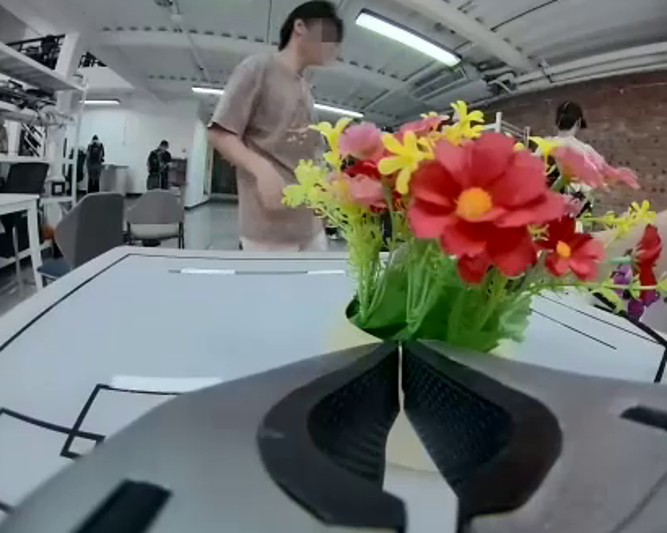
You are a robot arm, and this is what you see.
**Can you tell me whether pixel [222, 268] or pixel [392, 83] is closer to the camera?
A: pixel [392, 83] B: pixel [222, 268]**
B

**Quick one: pixel [420, 109] or pixel [592, 145], which is farther out from the camera?
A: pixel [420, 109] B: pixel [592, 145]**
A

**checking depth order, pixel [233, 49] or pixel [469, 52] nearer the camera?
A: pixel [469, 52] B: pixel [233, 49]**
A

**Tell me the distance between the camera and pixel [488, 54].
A: 6.5 feet B: 10.0 feet C: 15.4 feet D: 4.2 feet**
A

**Estimate, in the real 3D scene, the distance from pixel [392, 83] to pixel [222, 268].
A: 14.7 feet B: 70.8 feet C: 32.2 feet**
A

**Pixel [592, 145] from pixel [469, 52], distance?
A: 6.5 feet B: 11.6 feet**
A

**Pixel [233, 49] to pixel [420, 109], how far?
A: 39.2 feet B: 72.7 feet C: 11.4 feet D: 21.1 feet**
C

